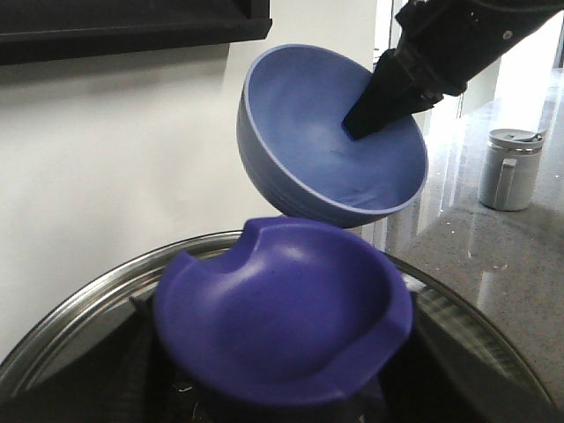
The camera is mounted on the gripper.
**Question:** the deep-blue knob at (282, 321) how wide
I need it in cm. Return JSON.
**Answer:** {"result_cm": 4.8}

**Question:** Which is the far one, the deep-blue knob at (282, 321) or the grey canister at (511, 166)? Return JSON.
**Answer:** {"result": "grey canister"}

**Question:** depth from camera for the lighter blue bowl at (331, 131)
I need it in cm. Return JSON.
**Answer:** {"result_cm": 35.3}

**Question:** the depth at the counter at (493, 264)? I need it in cm. Return JSON.
**Answer:** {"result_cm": 61.0}

